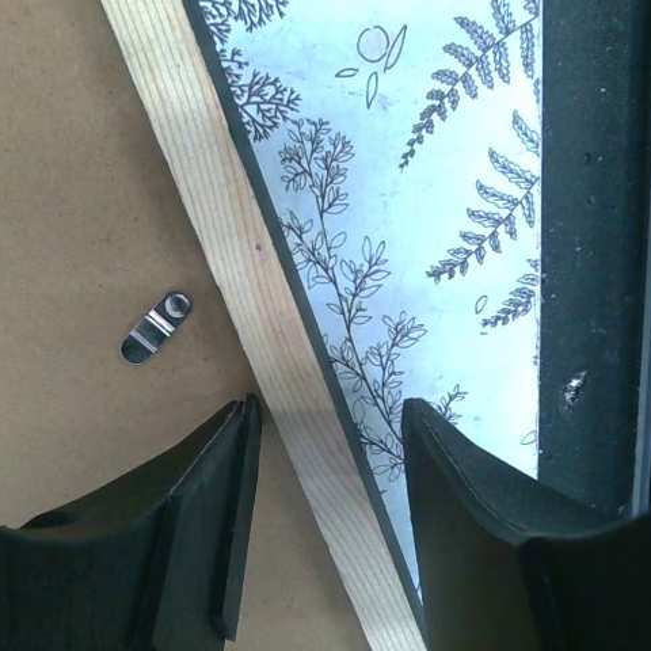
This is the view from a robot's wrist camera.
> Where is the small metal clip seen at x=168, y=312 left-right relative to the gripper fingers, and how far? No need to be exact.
About 4 cm left.
